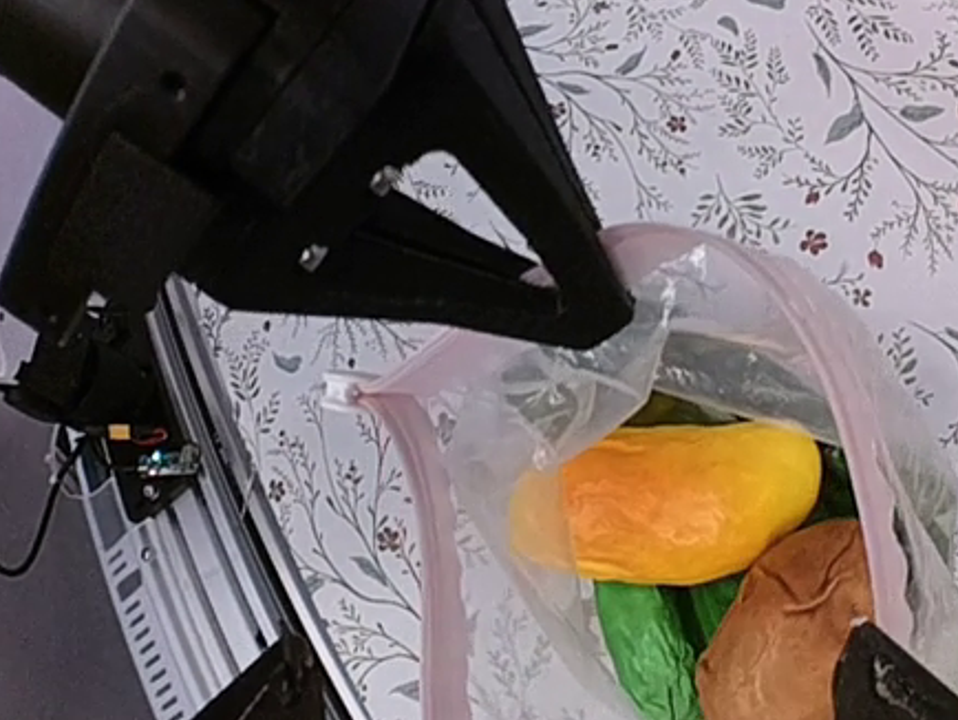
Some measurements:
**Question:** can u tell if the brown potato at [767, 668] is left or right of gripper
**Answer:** right

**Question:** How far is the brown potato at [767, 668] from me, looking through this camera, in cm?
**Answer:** 21.3

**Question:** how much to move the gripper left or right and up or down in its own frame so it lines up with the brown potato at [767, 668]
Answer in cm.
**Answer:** 6.3 to the right; 11.4 down

